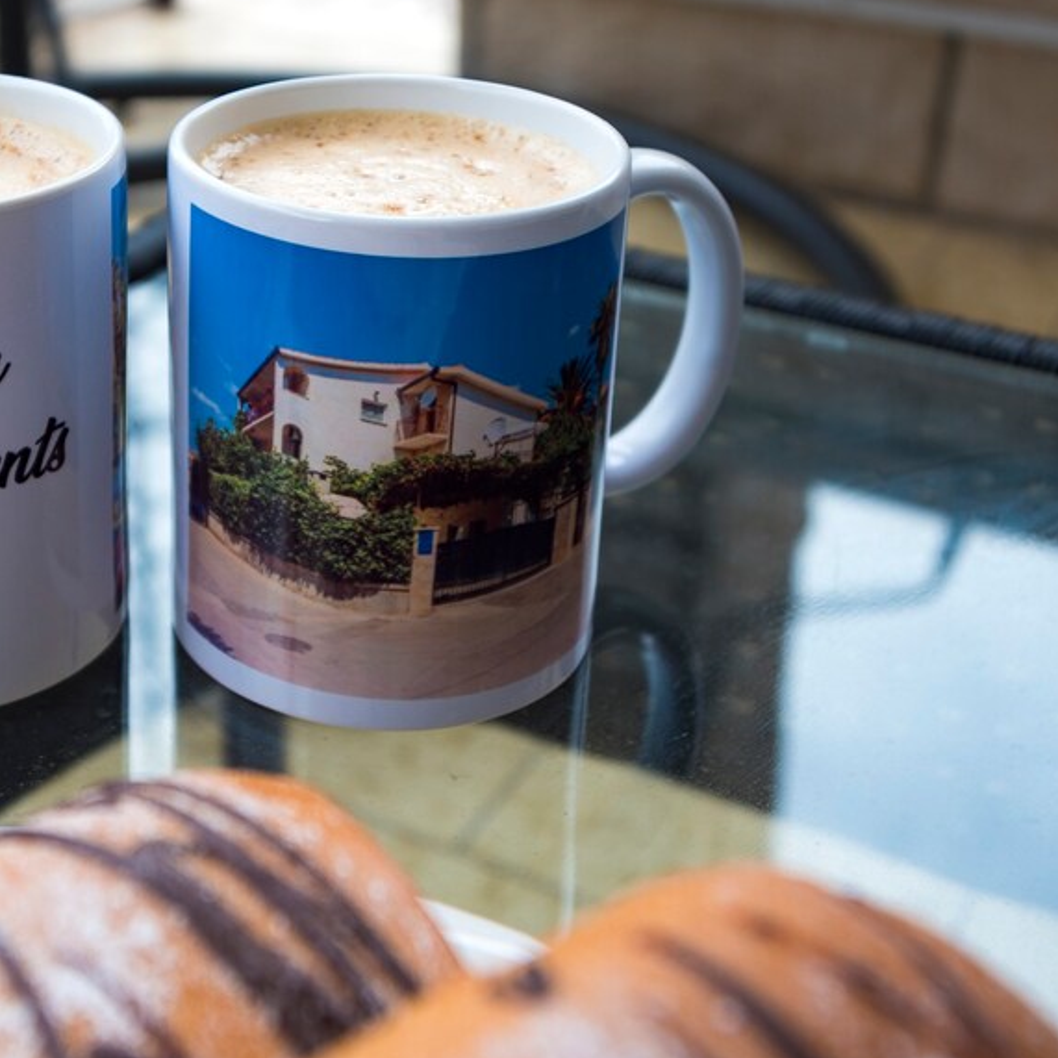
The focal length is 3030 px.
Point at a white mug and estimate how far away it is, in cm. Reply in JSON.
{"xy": [414, 414], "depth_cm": 51.2}
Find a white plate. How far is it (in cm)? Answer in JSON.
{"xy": [453, 921], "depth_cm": 48.9}
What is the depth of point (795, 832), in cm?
55.7
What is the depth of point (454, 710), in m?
0.55
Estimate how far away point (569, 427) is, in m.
0.53
